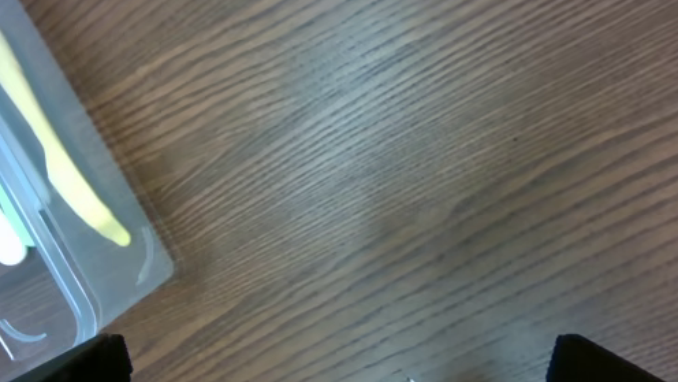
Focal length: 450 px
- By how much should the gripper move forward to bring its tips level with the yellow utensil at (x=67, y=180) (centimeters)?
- 19.5 cm.
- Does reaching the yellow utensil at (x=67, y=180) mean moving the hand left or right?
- Left.
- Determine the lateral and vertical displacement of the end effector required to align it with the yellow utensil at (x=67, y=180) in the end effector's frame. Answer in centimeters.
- 17.5 cm to the left; 3.9 cm down.
